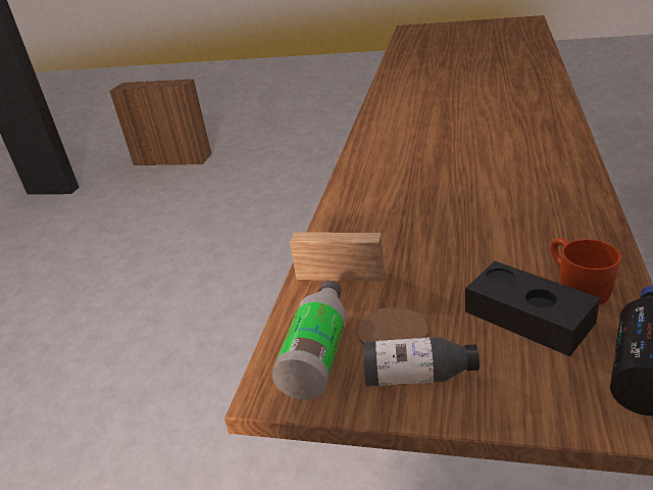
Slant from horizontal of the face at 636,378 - 90°
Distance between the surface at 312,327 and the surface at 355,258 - 18.0 centimetres
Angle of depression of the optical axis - 33°
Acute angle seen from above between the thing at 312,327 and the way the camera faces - 17°
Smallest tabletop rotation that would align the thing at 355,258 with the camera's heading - 74°
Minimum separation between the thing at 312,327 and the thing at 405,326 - 2.1 centimetres
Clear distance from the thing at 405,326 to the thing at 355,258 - 6.4 centimetres
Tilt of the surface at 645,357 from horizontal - 12°
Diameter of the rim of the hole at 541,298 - 3.7 centimetres
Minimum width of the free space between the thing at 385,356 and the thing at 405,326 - 1.8 centimetres
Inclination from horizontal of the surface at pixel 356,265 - 90°
